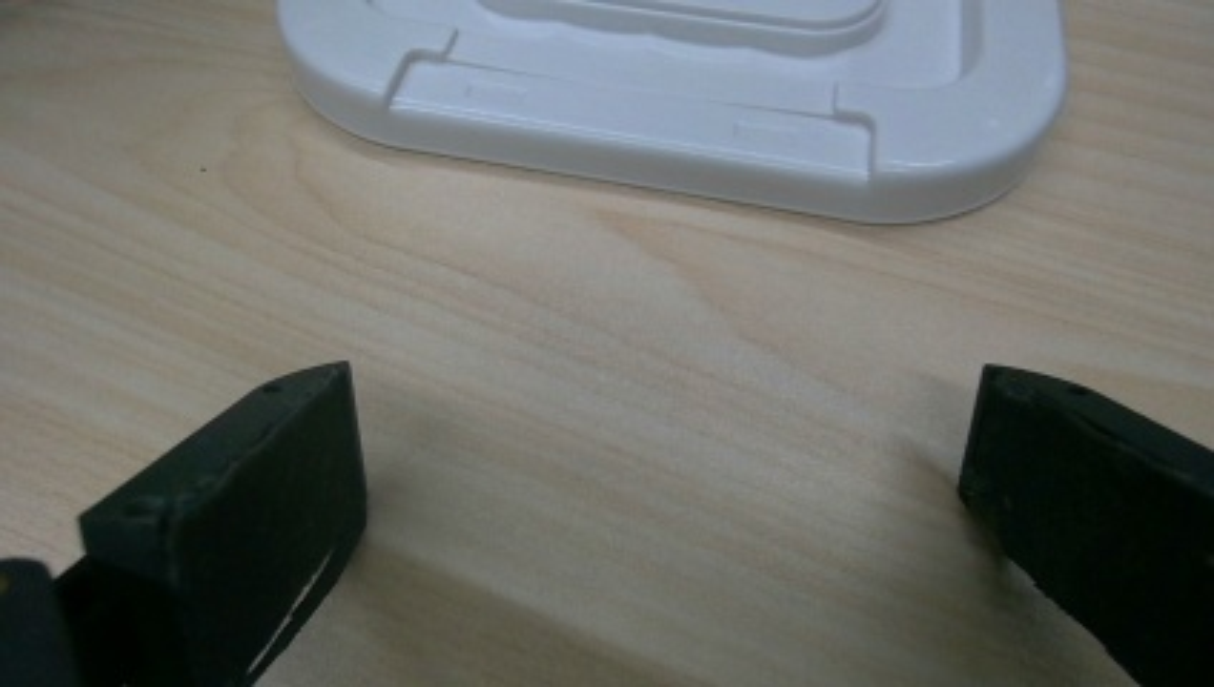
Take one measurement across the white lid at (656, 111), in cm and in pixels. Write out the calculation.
Real size ≈ 14.7 cm
Edge pixels: (319, 111), (1057, 111)
Size in the image = 1057 - 319 = 738 px
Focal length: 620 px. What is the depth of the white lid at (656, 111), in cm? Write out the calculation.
Depth = focal length × real size / size in the image = 620 × 14.7 / 738 = 12.3 cm
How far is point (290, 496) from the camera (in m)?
0.067
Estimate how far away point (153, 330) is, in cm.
11.0
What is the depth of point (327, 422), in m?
0.074
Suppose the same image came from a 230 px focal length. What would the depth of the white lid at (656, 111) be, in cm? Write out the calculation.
Depth = focal length × real size / size in the image = 230 × 14.7 / 738 = 4.6 cm
